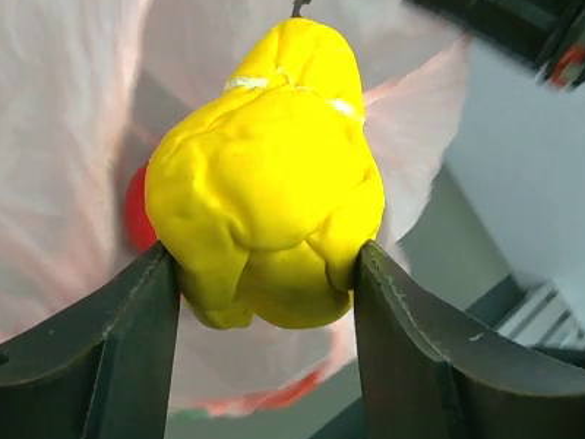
**Question:** In this photo, does the pear at pixel (269, 196) lie less than 6 cm from the point the shot was taken from?
**Answer:** No

**Question:** Find the depth of the point at (493, 24). (in cm) Digits only.
**Answer:** 27.8

**Question:** In this picture, how far from the camera is the point at (500, 310)? (in cm) Digits only.
**Answer:** 69.4

**Question:** Is the gap between the camera and the point at (407, 177) smaller than 70 cm?
**Answer:** Yes

**Question:** depth check: the point at (486, 370) vs the point at (357, 256), which is farther
**Answer:** point at (357, 256)

**Question:** Which one's nearer, the point at (411, 303) or the point at (233, 271)?
**Answer:** point at (411, 303)

